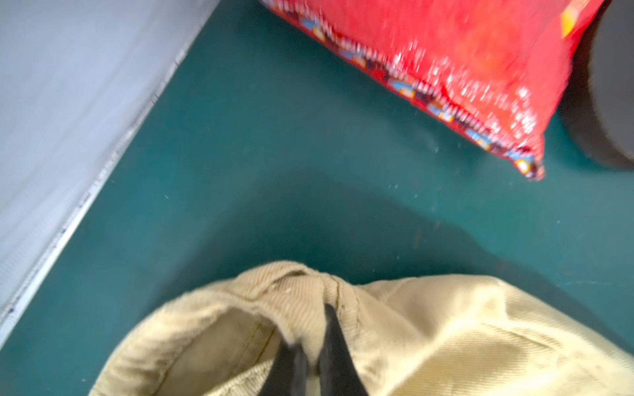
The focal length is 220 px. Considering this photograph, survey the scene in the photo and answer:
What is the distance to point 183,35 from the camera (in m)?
0.14

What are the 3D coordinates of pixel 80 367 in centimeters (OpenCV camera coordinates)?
(-15.1, 10.5, 14.2)

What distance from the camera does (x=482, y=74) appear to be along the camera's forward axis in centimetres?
11.6

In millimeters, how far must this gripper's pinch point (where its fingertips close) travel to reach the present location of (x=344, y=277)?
58

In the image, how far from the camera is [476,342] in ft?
0.43

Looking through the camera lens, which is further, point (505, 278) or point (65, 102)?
point (505, 278)

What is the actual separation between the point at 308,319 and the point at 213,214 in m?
0.10

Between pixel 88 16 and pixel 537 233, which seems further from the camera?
pixel 537 233

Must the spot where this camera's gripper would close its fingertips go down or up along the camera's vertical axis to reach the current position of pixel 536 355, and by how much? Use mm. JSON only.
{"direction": "down", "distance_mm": 39}

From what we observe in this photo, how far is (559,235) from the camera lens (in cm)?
15.6

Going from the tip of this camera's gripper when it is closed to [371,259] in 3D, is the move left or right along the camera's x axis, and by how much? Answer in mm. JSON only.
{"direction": "right", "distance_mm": 38}

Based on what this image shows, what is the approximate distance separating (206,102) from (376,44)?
0.11 metres

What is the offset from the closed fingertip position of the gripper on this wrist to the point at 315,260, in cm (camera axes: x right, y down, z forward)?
(0.0, -0.8, 5.3)

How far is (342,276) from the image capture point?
0.15m

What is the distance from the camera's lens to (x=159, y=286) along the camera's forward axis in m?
0.14

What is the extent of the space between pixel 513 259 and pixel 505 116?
3.81 inches

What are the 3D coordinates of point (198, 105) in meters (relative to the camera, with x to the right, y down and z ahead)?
(-0.075, -0.053, 0.144)

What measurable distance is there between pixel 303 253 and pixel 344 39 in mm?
122

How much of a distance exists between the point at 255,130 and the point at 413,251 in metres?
0.13

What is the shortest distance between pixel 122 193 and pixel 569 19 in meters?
0.28

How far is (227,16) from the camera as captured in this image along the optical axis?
0.471 feet

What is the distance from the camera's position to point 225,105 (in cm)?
14.4

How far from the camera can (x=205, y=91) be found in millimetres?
144

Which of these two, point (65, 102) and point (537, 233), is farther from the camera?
point (537, 233)

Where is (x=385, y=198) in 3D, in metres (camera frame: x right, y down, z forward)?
(0.047, 0.003, 0.150)
